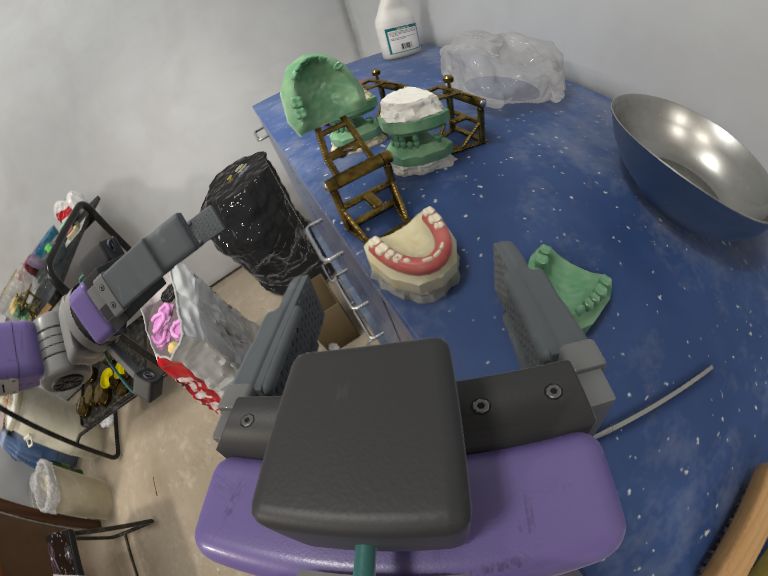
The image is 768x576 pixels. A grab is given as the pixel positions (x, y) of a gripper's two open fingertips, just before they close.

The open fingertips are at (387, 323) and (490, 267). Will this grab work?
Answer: No

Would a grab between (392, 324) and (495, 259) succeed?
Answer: No

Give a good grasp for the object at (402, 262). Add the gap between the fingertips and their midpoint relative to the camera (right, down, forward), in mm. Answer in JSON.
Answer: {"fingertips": [[357, 276], [471, 252]], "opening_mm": 88, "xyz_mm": [23, -18, 226]}

